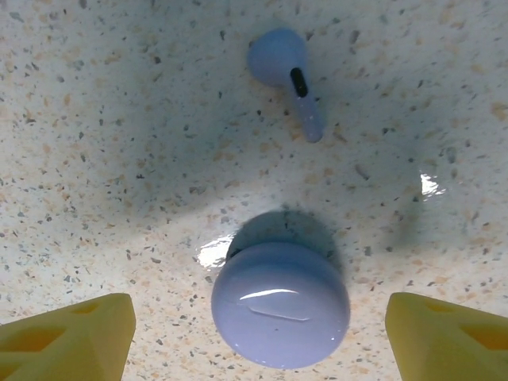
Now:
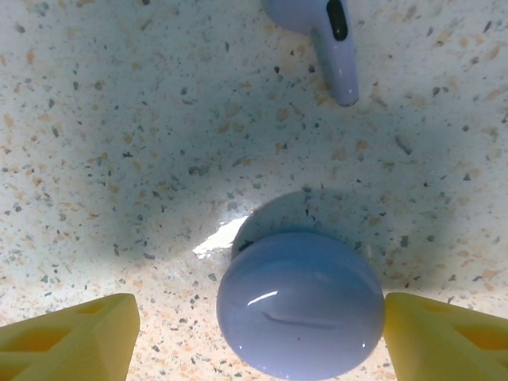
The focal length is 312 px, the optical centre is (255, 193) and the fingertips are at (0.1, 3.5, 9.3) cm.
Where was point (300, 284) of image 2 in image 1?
[281, 283]
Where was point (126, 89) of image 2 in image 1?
[140, 125]
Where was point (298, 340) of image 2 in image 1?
[277, 331]
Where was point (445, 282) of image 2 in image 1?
[404, 286]
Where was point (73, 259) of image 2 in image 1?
[92, 262]
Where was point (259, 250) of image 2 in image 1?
[247, 255]
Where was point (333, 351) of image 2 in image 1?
[307, 341]
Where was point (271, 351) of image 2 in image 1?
[256, 341]
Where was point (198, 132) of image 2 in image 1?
[196, 159]
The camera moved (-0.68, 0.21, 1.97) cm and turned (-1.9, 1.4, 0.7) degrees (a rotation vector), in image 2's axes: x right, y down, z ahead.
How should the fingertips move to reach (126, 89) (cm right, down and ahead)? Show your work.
Same point in image 1: (140, 125)
Lens distortion: small
With the camera's turn undone = (140, 125) rotated by (1.9, -1.4, -0.7) degrees = (129, 115)
Parallax in y = 115 - 89 = 26 px
Pixels from centre = 115 - 193 = -78 px
Depth = (focal length × move down - pixels from centre × move ahead) / parallax = (312 × 0.21 - (-78) × 1.97) / 26 = (65.52 - (-153.66)) / 26 = 219.18 / 26 = 8.4 cm
Right of the camera = (x - centre x) × depth / focal length = (126 - 255) × 8.4 / 312 = -3.5 cm
Down from the camera = (y - centre y) × depth / focal length = (89 - 193) × 8.4 / 312 = -2.8 cm
From the fingertips = (right, down, depth) - fingertips = (-3.5, -2.8, 8.4) - (0.1, 3.5, 9.3) = (-3.6, -6.3, -0.9) cm
Is that point where the fingertips would close? no
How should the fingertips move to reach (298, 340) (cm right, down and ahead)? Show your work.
Same point in image 1: (277, 331)
Lens distortion: small
With the camera's turn undone = (277, 331) rotated by (1.9, -1.4, -0.7) degrees = (271, 318)
Parallax in x = 271 - 298 = -27 px
Pixels from centre = 271 - 255 = 16 px
Depth = (focal length × move right - pixels from centre × move ahead) / parallax = (312 × (-0.68) - 16 × 1.97) / (-27) = (-212.16 - 31.52) / (-27) = -243.68 / (-27) = 9.0 cm
Right of the camera = (x - centre x) × depth / focal length = (298 - 255) × 9.0 / 312 = 1.2 cm
Down from the camera = (y - centre y) × depth / focal length = (340 - 193) × 9.0 / 312 = 4.2 cm
From the fingertips = (right, down, depth) - fingertips = (1.2, 4.2, 9.0) - (0.1, 3.5, 9.3) = (1.1, 0.7, -0.3) cm
Is that point where the fingertips would close? yes
